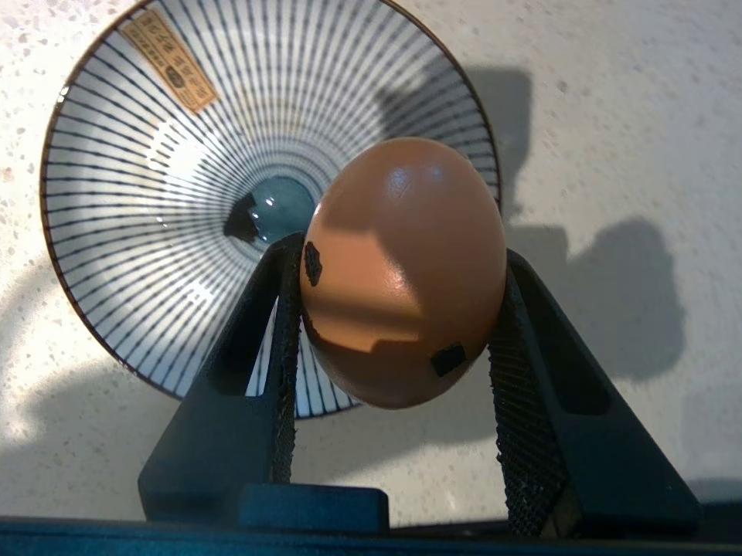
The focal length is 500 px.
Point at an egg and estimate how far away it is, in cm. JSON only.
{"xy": [404, 244], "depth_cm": 8.5}
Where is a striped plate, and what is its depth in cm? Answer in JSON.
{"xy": [229, 93], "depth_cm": 20.5}
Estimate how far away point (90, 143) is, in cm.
19.6
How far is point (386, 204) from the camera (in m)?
0.086
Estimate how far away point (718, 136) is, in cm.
25.1
